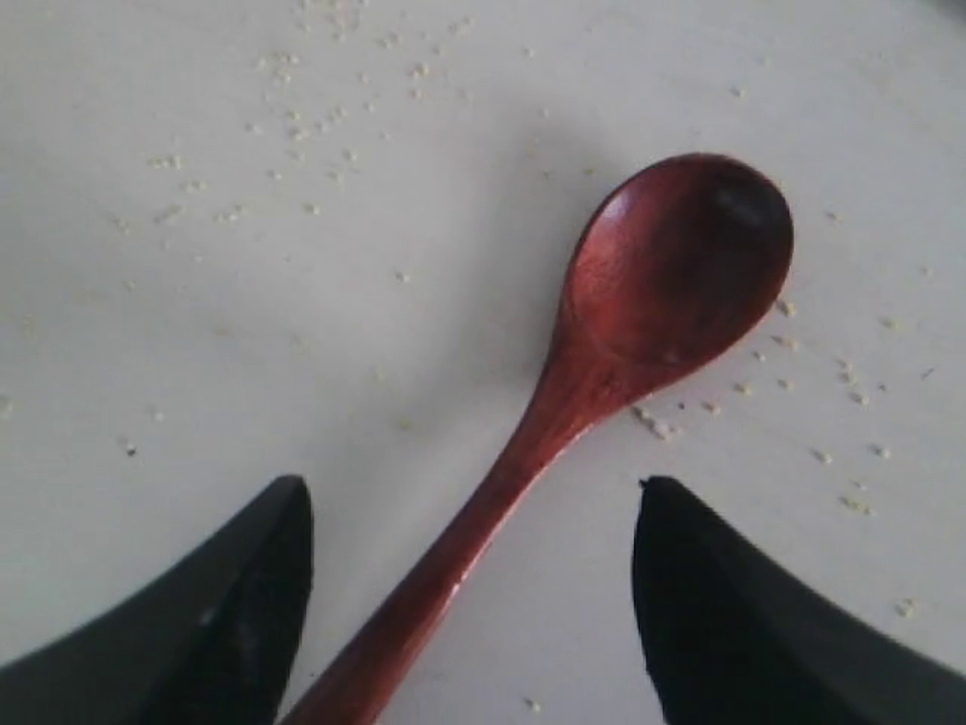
[request] how far till the fingertips are even with the spoon located at (682,257)
Give it in metres.
[reply] About 0.052 m.
[request] Should the gripper go up or down in the onboard camera view so it's aimed squarely at the spoon located at (682,257)?
[reply] Up.
[request] Is the spoon located at (682,257) leftward or rightward of the gripper?
[reply] Right.
